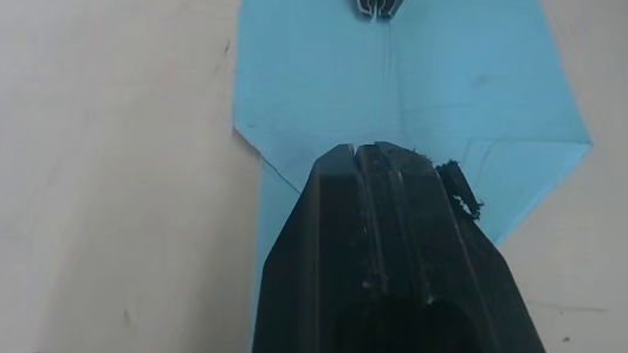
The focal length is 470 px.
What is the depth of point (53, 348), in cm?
8.5
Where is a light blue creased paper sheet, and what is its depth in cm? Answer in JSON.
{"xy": [459, 81], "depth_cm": 10.7}
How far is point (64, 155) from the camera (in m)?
0.10
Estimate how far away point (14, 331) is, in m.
0.09
